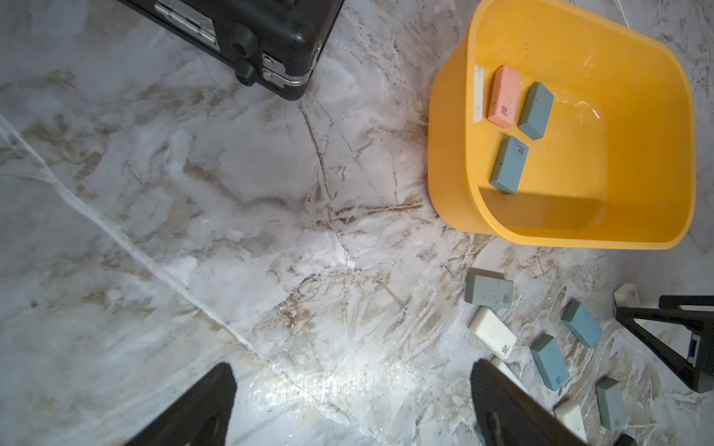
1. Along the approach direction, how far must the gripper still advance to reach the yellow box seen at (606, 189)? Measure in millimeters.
197mm.
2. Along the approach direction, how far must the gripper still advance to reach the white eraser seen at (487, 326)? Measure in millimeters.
100mm.
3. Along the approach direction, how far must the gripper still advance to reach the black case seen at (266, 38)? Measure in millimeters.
99mm.
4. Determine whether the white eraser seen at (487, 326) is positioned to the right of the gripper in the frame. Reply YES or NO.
YES.
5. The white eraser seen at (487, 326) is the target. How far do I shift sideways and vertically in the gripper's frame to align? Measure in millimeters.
119mm to the right, then 82mm down.
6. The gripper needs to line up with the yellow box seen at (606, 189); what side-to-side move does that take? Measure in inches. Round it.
11in to the right.
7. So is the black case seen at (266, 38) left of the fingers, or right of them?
Left.
